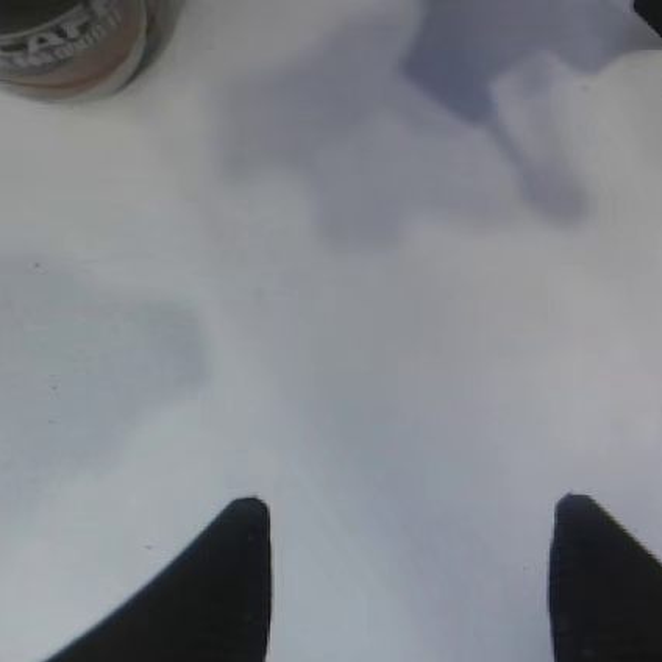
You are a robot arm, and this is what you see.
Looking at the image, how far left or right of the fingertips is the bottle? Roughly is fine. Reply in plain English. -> From here, 8 cm left.
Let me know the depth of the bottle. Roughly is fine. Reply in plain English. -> It's about 17 cm away.
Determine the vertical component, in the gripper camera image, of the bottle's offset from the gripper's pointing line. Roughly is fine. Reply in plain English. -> I'd say 7 cm up.
